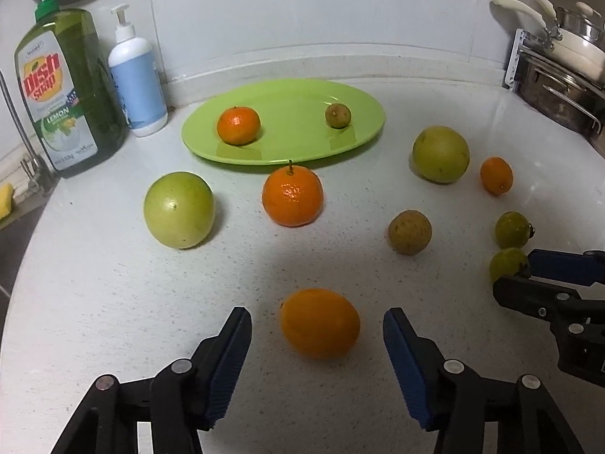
With the orange fruit at (x=319, y=321) as reference, camera depth of the green plate at (x=296, y=132): farther.
the depth move for the green dish soap bottle to reach the orange fruit at (x=319, y=321), relative to the camera, is closer
The orange fruit at (x=319, y=321) is the target; the vertical direction the green plate at (x=296, y=132) needs to travel in the image is down.
Toward the green dish soap bottle, the orange fruit at (x=319, y=321) must move in the image in this vertical direction: up.
With respect to the green plate at (x=296, y=132), the green dish soap bottle is positioned to the left in the frame.
Horizontal move in the image needed to bring the green dish soap bottle to the orange fruit at (x=319, y=321): right.
